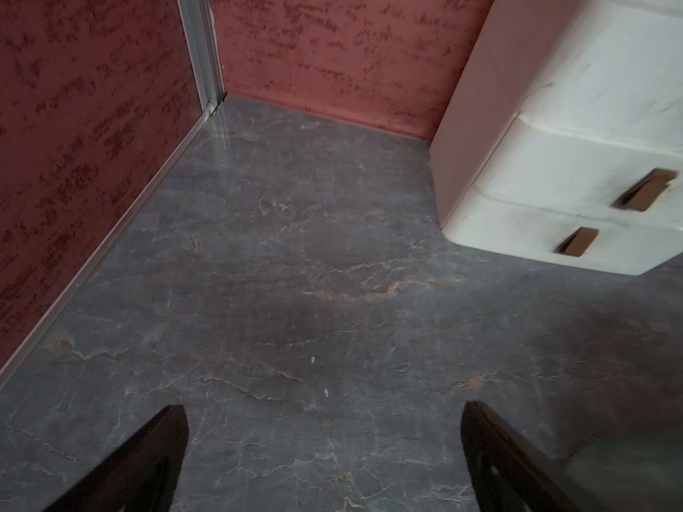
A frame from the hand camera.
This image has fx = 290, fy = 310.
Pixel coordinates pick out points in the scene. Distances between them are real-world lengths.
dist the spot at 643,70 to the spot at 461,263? About 205 millimetres.
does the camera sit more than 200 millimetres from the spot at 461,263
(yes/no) Yes.
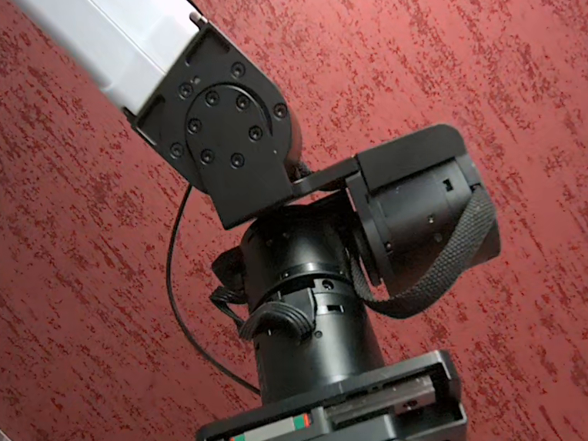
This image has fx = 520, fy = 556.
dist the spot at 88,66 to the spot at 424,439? About 207 millimetres.
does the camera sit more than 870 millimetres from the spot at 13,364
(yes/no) No.
